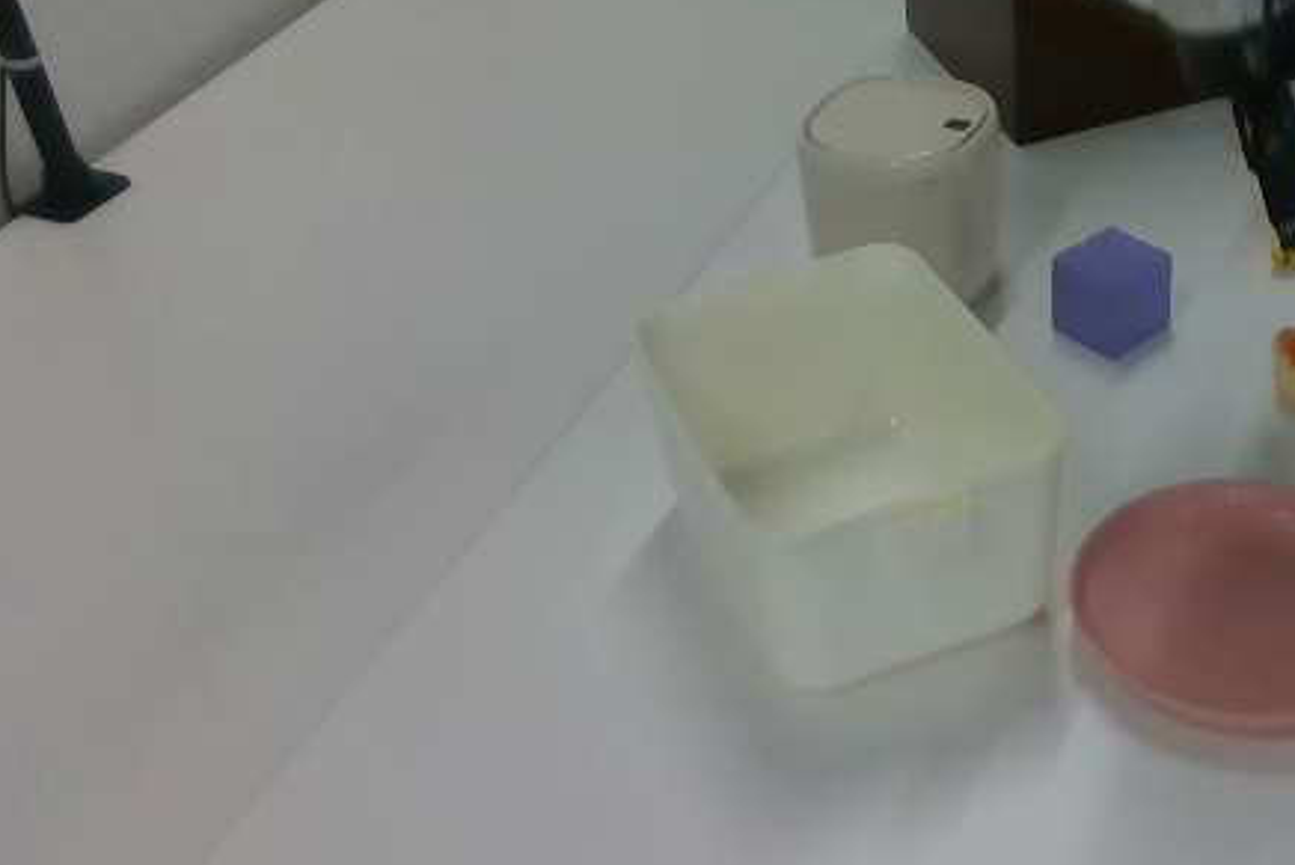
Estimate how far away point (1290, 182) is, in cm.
101.5
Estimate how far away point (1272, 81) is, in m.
1.005
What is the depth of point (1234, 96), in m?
1.014
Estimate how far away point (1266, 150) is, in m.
1.004
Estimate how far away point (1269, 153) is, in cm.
100.4
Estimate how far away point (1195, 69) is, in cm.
101.5
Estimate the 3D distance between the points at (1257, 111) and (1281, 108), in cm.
1.4
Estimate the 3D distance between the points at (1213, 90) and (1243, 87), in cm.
1.8
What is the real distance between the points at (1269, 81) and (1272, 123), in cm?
2.6
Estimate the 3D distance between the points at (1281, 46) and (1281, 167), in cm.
6.7
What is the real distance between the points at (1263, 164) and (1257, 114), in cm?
3.2
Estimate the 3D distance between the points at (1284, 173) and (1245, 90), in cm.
5.1
